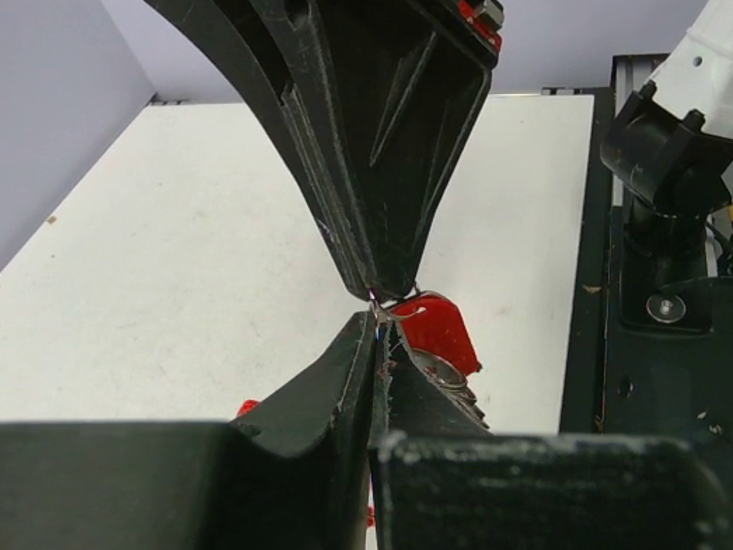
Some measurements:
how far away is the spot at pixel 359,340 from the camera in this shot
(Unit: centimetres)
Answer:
12
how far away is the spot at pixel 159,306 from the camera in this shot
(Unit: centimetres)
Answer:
62
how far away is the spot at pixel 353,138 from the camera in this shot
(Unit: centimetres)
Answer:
16
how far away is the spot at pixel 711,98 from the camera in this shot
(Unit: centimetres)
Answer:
36
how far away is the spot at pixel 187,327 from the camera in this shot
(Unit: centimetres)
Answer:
59
